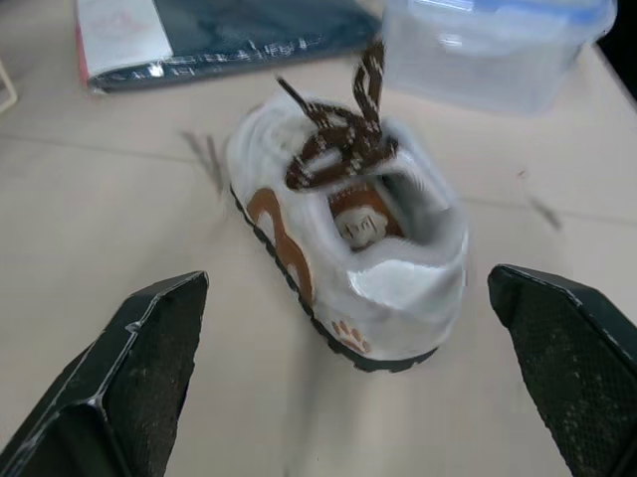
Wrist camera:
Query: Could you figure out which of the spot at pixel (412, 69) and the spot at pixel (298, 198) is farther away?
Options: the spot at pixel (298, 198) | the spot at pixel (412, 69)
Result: the spot at pixel (412, 69)
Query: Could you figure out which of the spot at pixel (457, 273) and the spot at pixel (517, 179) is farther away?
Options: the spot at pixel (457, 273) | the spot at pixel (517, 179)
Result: the spot at pixel (517, 179)
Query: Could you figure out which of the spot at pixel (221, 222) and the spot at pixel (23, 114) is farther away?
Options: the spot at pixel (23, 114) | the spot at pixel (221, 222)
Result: the spot at pixel (23, 114)
